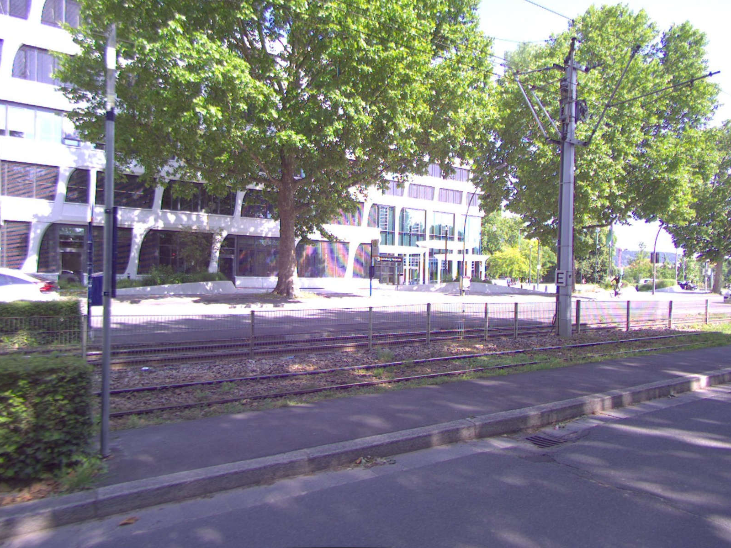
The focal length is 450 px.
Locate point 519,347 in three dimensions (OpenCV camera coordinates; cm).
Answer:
(329, 152, 983)

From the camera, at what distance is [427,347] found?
9.18m

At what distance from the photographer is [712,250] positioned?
168ft

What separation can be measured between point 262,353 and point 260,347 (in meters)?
0.12

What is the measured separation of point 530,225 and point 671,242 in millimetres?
28804

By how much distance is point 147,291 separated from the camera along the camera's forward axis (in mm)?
23279

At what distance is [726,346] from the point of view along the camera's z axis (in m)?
9.95

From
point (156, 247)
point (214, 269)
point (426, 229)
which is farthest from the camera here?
point (426, 229)

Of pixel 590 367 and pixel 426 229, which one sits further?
pixel 426 229

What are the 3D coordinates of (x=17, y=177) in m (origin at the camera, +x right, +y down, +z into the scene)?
(-21.64, -5.76, 26.87)

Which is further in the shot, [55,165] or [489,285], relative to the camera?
[489,285]

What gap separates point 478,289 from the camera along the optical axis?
35196 millimetres

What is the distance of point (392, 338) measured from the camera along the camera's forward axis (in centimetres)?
1060

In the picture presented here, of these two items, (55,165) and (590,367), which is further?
(55,165)

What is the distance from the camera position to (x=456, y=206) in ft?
237

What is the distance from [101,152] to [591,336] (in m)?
11.8

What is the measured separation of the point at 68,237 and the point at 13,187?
160 inches

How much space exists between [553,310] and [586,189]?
19260 mm

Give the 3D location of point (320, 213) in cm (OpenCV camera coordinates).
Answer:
(-268, -343, 2639)

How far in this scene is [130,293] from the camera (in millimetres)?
21202

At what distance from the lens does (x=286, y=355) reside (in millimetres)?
8886

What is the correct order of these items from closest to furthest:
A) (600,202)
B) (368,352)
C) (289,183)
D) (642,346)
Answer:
(368,352), (642,346), (289,183), (600,202)

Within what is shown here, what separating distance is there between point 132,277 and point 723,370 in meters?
28.8
